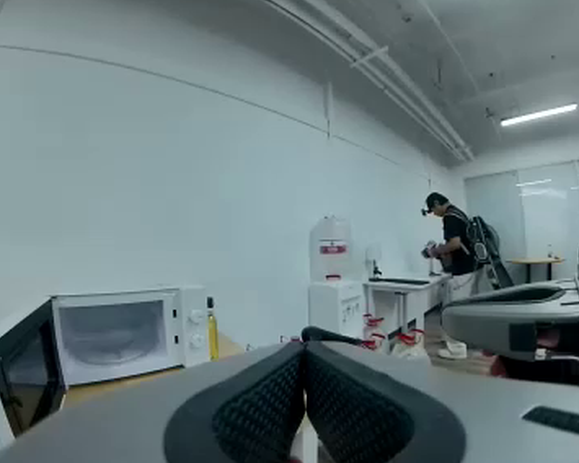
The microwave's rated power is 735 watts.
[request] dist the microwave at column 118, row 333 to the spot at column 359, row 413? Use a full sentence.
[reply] As the crow flies, the microwave at column 118, row 333 to the spot at column 359, row 413 is 0.96m.
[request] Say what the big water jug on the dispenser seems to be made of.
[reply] Clear plastic
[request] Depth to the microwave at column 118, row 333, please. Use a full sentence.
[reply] The distance from the camera to the microwave at column 118, row 333 comes out to 0.74m.
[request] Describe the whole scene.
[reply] A room with pale walls and exposed ceiling pipes is seen from behind a dark two-fingered gripper. A microwave with its door open sits on the left beside a bottle of yellow liquid, and a water dispenser stands against the wall further back. On the right, a person wearing a cap and a backpack-like rig stands at a counter.
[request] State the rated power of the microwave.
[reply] 735 watts
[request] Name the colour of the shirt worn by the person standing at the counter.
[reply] Black
